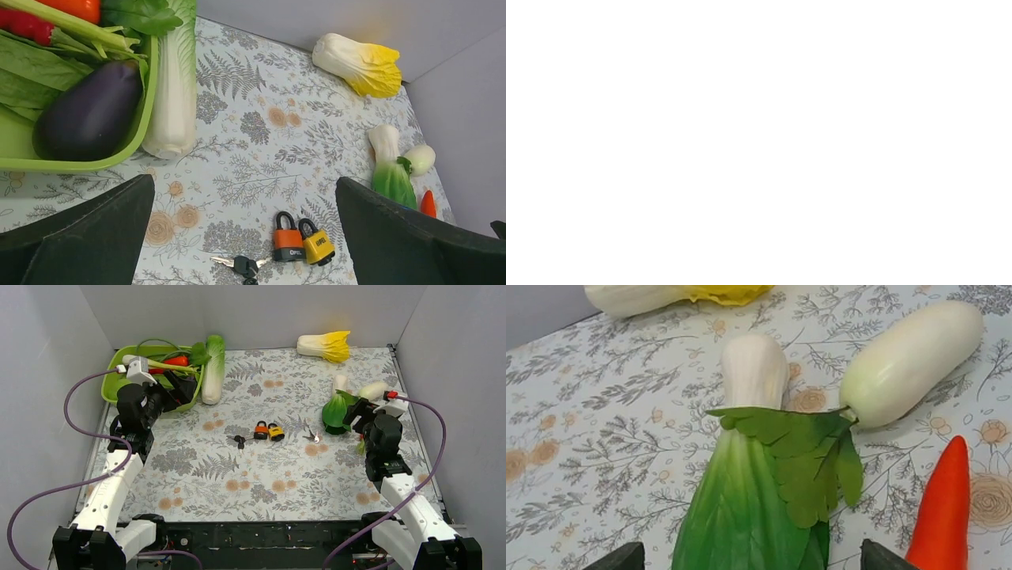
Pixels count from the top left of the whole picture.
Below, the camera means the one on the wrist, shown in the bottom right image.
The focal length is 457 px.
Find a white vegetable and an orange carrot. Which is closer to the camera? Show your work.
White vegetable: pixel (913, 361), depth ≈ 30.9 cm
Orange carrot: pixel (942, 517), depth ≈ 27.4 cm
Compare the depths: 27.4 < 30.9
Answer: orange carrot
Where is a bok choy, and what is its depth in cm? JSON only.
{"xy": [755, 507], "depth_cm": 27.9}
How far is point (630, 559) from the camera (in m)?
0.132
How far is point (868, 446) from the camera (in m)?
0.347
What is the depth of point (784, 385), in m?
0.357
